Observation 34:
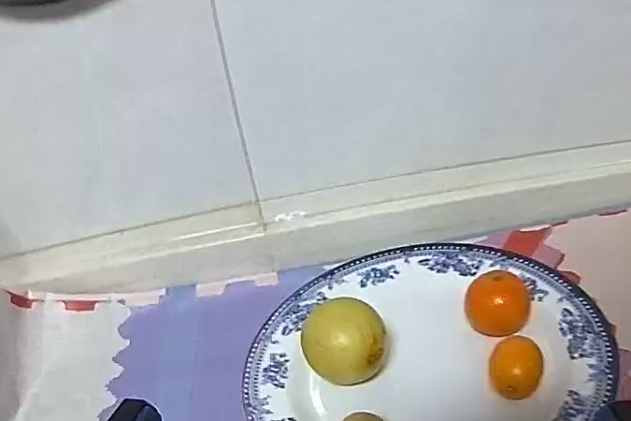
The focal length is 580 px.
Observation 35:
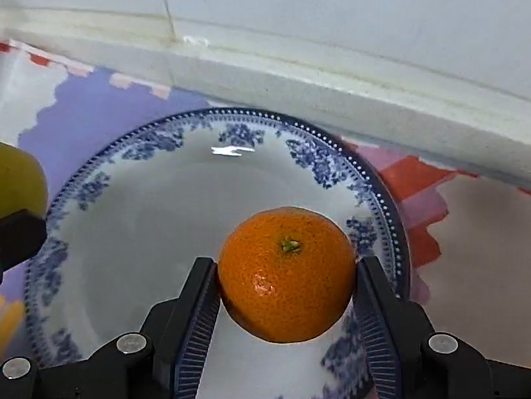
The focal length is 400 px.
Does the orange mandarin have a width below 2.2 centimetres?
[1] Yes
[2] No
[2]
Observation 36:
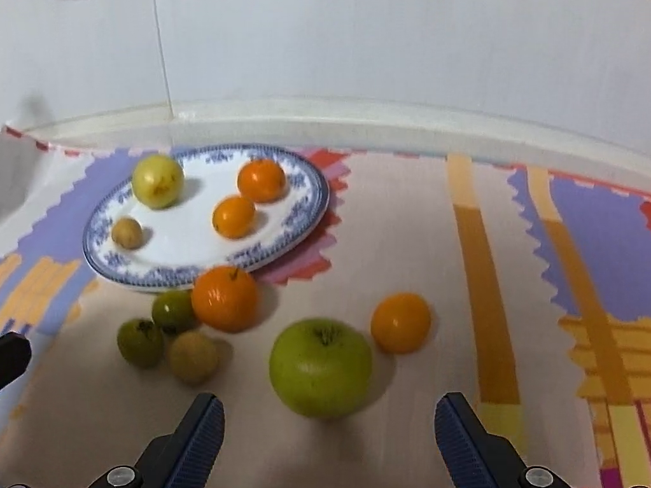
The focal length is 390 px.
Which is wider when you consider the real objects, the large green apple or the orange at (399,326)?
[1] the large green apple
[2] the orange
[1]
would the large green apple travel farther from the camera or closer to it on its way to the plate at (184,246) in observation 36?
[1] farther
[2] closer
[1]
